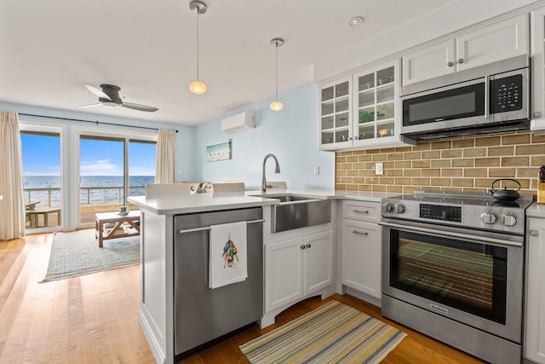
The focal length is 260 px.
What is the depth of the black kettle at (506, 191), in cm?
167.8
